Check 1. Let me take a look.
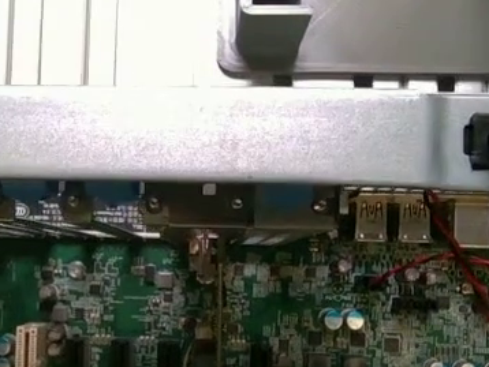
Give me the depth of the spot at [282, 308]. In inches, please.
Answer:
Looks like 9.5 inches.
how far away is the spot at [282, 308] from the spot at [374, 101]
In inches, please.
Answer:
Somewhere around 6.3 inches.
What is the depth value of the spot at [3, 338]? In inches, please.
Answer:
That's 8.7 inches.
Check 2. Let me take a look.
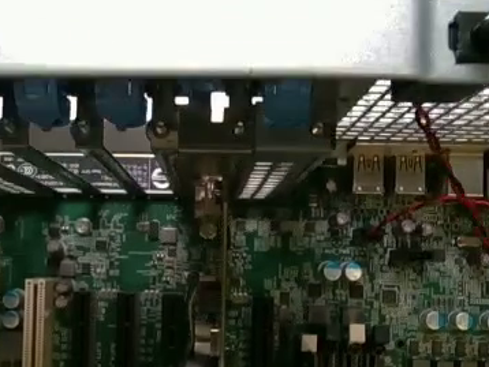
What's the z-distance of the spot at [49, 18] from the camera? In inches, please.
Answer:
It's roughly 4.0 inches from the lens.
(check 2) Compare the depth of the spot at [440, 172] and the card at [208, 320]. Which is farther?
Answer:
The more distant is the spot at [440, 172].
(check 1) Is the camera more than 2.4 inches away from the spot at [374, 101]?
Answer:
yes
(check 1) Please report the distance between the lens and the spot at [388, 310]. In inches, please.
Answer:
9.6 inches from the camera.
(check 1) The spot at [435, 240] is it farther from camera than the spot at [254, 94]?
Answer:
yes
